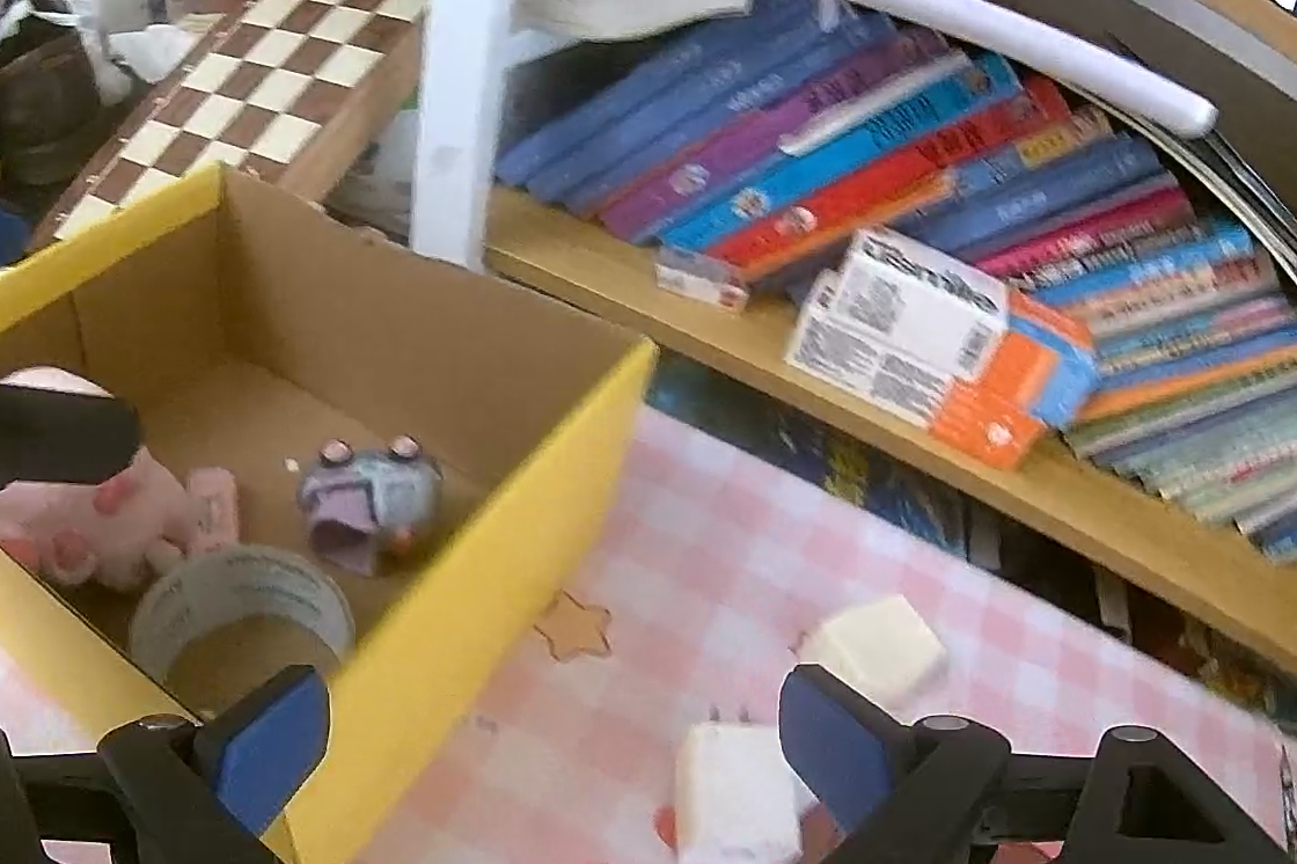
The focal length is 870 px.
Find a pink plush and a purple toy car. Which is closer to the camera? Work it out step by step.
Pink plush: at (93, 513), depth ≈ 28.2 cm
Purple toy car: at (371, 496), depth ≈ 35.5 cm
Compare the depths: 28.2 < 35.5
Closer: pink plush
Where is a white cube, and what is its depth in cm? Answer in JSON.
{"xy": [874, 646], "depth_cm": 35.1}
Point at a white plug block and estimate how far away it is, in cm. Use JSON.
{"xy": [735, 797], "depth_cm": 29.4}
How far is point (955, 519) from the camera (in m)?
0.552
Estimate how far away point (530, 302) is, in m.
0.337
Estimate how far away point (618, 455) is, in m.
0.353
